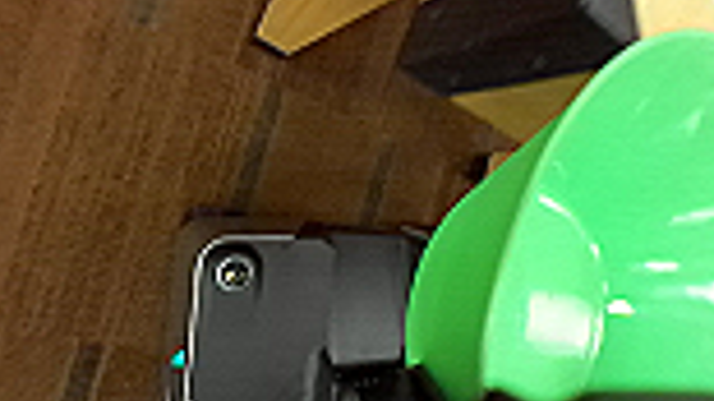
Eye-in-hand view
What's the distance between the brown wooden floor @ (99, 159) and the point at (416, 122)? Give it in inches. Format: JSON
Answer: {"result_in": 29}
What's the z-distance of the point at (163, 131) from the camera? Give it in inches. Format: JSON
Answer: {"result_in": 34}
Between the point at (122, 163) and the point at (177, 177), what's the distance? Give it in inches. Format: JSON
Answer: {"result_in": 4}
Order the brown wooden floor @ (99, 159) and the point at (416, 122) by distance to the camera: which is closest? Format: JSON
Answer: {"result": "brown wooden floor @ (99, 159)"}
